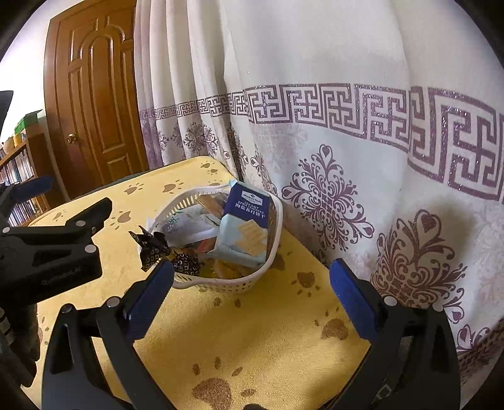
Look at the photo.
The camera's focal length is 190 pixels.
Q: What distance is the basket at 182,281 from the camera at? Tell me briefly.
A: The basket at 182,281 appears at a camera distance of 170mm.
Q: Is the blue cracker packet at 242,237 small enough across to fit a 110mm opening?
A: yep
